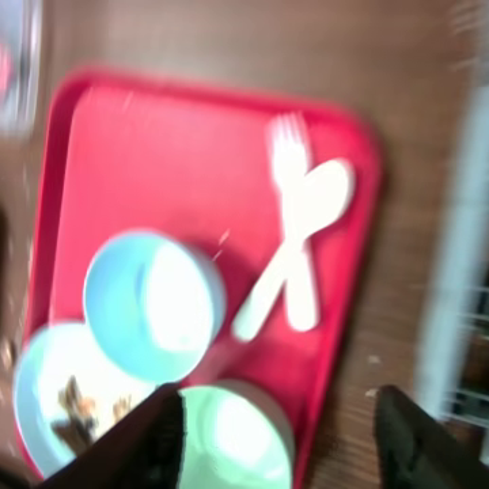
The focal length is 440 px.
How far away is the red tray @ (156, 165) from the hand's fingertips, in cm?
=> About 31.5cm
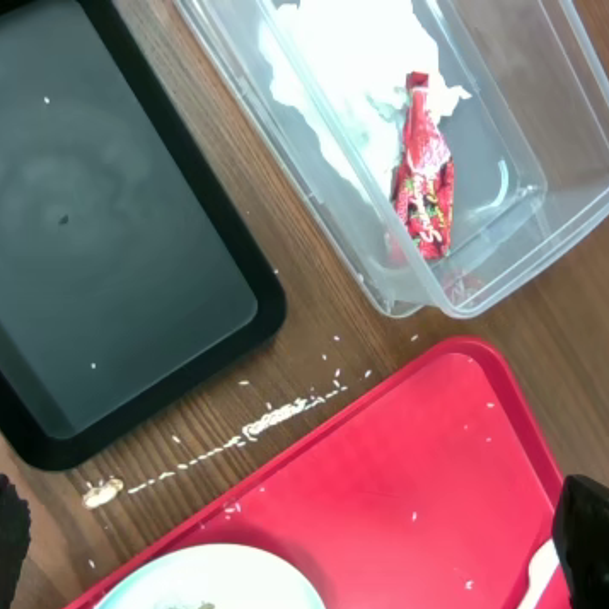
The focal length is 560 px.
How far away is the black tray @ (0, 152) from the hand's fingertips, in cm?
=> About 33.7cm
